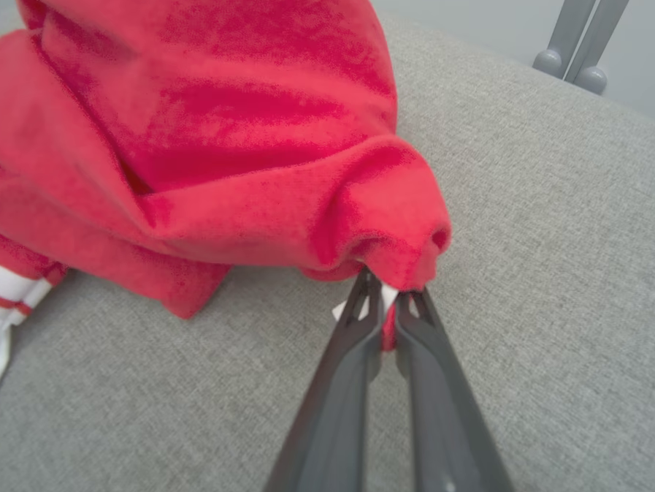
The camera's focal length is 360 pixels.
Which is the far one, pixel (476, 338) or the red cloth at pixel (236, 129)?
pixel (476, 338)
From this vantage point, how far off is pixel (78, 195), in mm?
roughly 113 mm
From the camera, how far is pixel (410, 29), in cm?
roughly 28.2 cm
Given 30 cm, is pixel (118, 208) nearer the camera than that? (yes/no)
yes
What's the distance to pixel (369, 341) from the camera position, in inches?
roughly 3.0 in
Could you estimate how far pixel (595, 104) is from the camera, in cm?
roughly 22.0 cm
